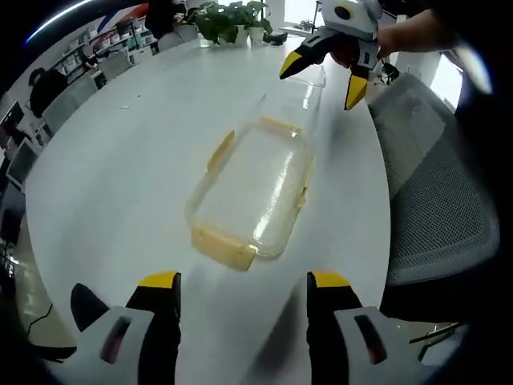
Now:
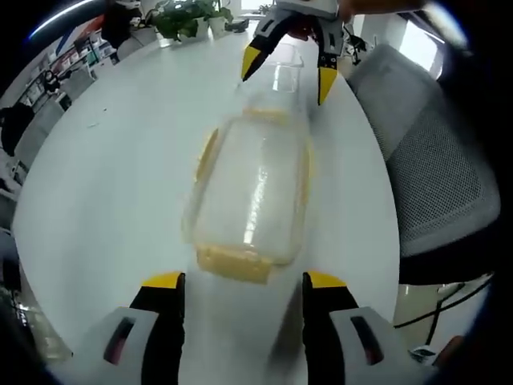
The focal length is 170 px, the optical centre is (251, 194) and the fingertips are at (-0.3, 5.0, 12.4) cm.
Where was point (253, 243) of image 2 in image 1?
[243, 232]
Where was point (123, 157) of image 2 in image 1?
[147, 141]
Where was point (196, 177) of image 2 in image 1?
[207, 169]
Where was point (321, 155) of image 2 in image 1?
[328, 172]
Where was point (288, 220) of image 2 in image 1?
[280, 219]
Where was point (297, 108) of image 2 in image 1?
[313, 125]
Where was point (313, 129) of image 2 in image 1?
[324, 147]
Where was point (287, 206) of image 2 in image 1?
[283, 208]
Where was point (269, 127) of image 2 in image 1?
[283, 137]
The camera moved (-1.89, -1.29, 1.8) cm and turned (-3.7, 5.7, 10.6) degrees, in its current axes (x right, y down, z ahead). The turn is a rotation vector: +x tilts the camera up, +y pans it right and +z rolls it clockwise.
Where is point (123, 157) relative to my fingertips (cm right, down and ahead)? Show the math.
Same point in image 1: (147, 141)
Lens distortion: too large to triangulate
Depth by eye ≈ 19.6 cm
Right of the camera ≈ -19.0 cm
Down from the camera ≈ -5.4 cm
Offset = (right, down, depth) - fingertips = (-19.0, -5.4, 19.6) - (-0.3, 5.0, 12.4) = (-18.7, -10.4, 7.2) cm
Would closing now pinch that exact spot? no
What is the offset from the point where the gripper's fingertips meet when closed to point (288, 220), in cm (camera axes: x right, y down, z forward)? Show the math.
Same point in image 1: (280, 219)
Lens distortion: small
Corrected for the turn = (280, 219) rotated by (3.7, -5.7, -10.6) degrees = (266, 204)
Shift in x = 266 - 288 = -22 px
Pixels from centre = 266 - 251 = 15 px
Depth = (focal length × move right - pixels from centre × move ahead) / shift = (170 × (-1.89) - 15 × 1.8) / (-22) = (-321.3 - 27) / (-22) = -348.3 / (-22) = 15.8 cm
Right of the camera ≈ 3.5 cm
Down from the camera ≈ 2.6 cm
Offset = (right, down, depth) - fingertips = (3.5, 2.6, 15.8) - (-0.3, 5.0, 12.4) = (3.8, -2.4, 3.4) cm
Would closing now pinch that exact spot? no
